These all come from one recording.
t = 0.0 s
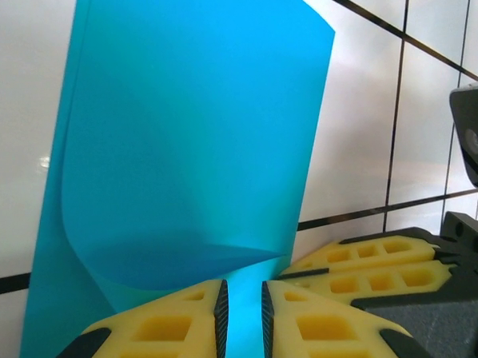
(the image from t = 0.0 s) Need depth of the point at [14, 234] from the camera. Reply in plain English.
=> About 7.3 cm.
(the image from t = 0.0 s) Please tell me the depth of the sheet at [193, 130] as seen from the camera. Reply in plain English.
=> Approximately 9.9 cm.
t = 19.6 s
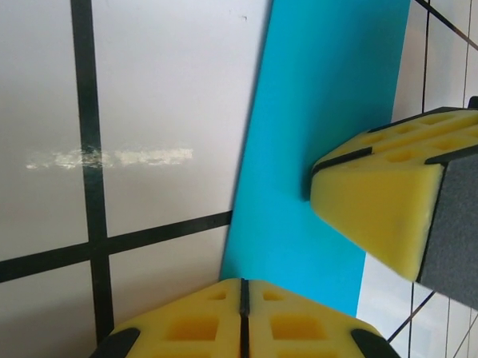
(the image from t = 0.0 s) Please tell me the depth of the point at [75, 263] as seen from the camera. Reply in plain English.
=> 8.2 cm, roughly.
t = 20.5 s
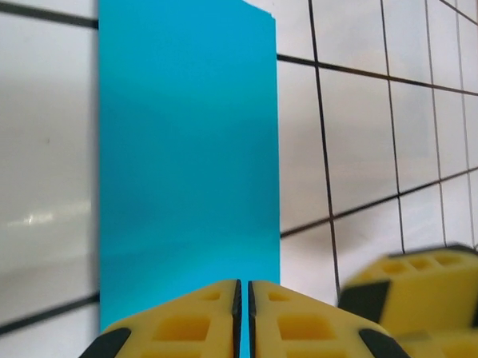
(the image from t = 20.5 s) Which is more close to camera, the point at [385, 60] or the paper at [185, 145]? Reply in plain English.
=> The paper at [185, 145].
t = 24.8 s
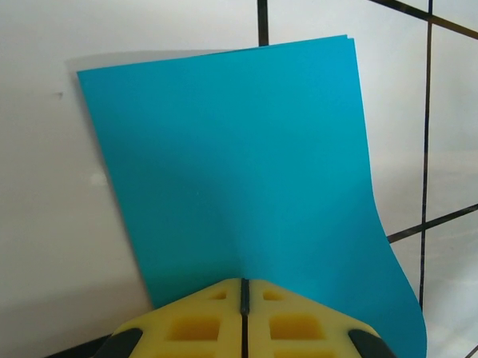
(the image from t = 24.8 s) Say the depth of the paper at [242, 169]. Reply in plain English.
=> The paper at [242, 169] sits about 9.3 cm away.
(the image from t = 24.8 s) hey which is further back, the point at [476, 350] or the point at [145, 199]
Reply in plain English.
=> The point at [476, 350] is further.
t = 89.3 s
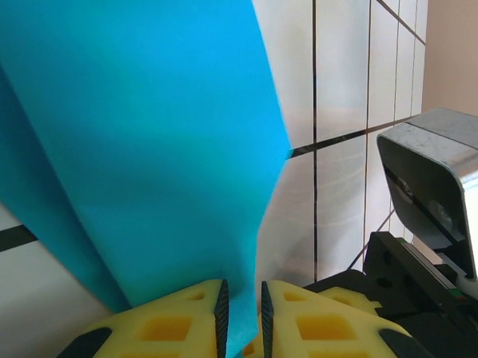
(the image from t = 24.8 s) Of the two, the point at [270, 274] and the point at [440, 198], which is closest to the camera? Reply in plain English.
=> The point at [270, 274] sits closer.
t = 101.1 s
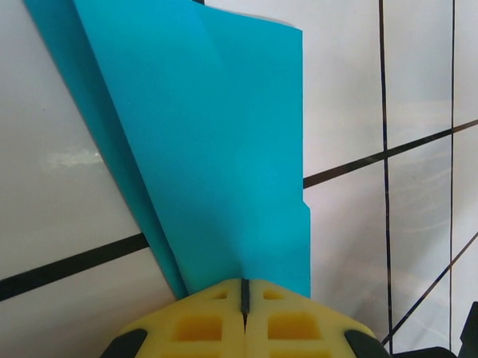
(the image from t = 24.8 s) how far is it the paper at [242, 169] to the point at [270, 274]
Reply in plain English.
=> Around 3.6 cm, point to point.
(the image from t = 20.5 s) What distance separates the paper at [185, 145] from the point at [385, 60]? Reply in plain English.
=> Roughly 20.8 cm.
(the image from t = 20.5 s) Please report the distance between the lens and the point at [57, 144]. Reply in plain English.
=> Its depth is about 10.8 cm.
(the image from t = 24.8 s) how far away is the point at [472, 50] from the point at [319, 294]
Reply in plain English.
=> It comes to 16.3 cm.
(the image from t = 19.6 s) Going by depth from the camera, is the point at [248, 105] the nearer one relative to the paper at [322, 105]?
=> Yes
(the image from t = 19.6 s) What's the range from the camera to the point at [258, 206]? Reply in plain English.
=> 10.0 cm, roughly.
